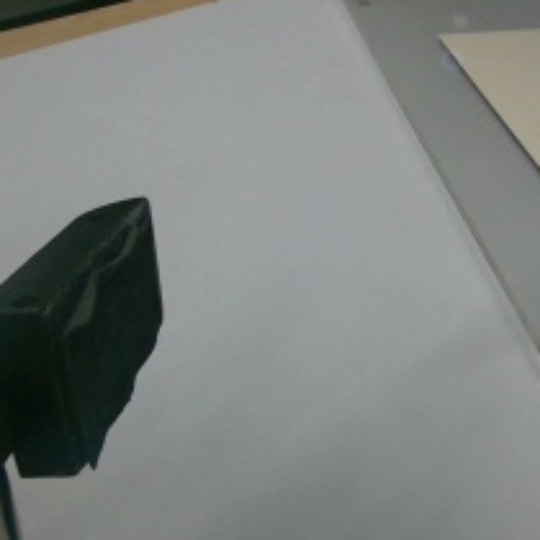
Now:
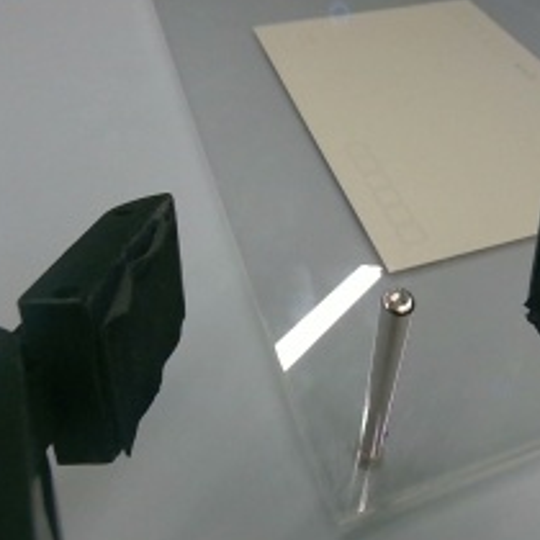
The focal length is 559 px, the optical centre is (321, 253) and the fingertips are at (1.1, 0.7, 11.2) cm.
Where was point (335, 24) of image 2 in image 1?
[509, 37]
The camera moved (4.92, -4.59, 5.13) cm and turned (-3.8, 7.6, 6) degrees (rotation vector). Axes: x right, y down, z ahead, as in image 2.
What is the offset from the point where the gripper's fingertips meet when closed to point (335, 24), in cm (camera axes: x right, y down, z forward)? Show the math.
In image 1: (509, 37)
Lens distortion: small
Without the rotation = (509, 37) rotated by (3.8, -7.6, -6) degrees = (409, -14)
Shift in x = 409 - 335 = 74 px
Pixels from centre = 409 - 321 = 88 px
Depth = (focal length * move right - pixels from centre * move ahead) / shift = (559 * 4.92 - 88 * 5.13) / 74 = (2750.28 - 451.44) / 74 = 2298.84 / 74 = 31.1 cm
Right of the camera = (x - centre x) * depth / focal length = (335 - 321) * 31.1 / 559 = 0.8 cm
Down from the camera = (y - centre y) * depth / focal length = (24 - 253) * 31.1 / 559 = -12.7 cm
From the fingertips = (right, down, depth) - fingertips = (0.8, -12.7, 31.1) - (1.1, 0.7, 11.2) = (-0.3, -13.4, 19.9) cm
Between the fingers? no
